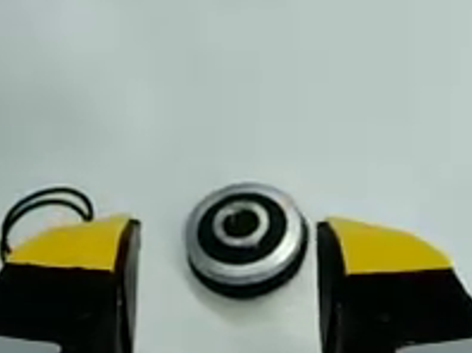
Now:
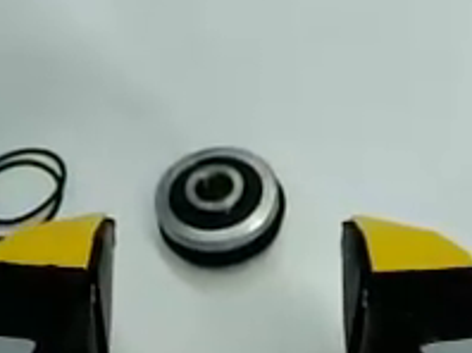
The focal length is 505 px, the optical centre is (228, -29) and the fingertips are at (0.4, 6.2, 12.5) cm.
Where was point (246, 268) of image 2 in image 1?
[273, 299]
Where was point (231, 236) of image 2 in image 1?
[258, 269]
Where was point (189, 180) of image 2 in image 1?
[216, 216]
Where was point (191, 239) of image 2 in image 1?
[220, 274]
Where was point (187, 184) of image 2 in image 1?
[214, 221]
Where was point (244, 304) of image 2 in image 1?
[272, 334]
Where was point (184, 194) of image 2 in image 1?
[212, 230]
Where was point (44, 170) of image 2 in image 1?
[71, 209]
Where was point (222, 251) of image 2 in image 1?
[251, 284]
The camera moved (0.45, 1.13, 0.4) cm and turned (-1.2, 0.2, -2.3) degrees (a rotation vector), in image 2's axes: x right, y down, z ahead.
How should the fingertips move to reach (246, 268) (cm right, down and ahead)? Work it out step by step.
In image 1: (273, 299)
Lens distortion: too large to triangulate
Depth: about 14.5 cm
Right of the camera: about 0.6 cm
Down from the camera: about 9.7 cm
Offset = (right, down, depth) - fingertips = (0.6, 9.7, 14.5) - (0.4, 6.2, 12.5) = (0.2, 3.5, 2.0) cm
If I closed now, would that point be between the fingertips? no
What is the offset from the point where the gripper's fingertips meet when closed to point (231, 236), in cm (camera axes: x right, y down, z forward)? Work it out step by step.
In image 1: (258, 269)
Lens distortion: too large to triangulate
Depth: about 14.0 cm
Right of the camera: about 0.1 cm
Down from the camera: about 8.1 cm
Offset = (right, down, depth) - fingertips = (0.1, 8.1, 14.0) - (0.4, 6.2, 12.5) = (-0.3, 1.9, 1.5) cm
If I closed now, would that point be between the fingertips? no
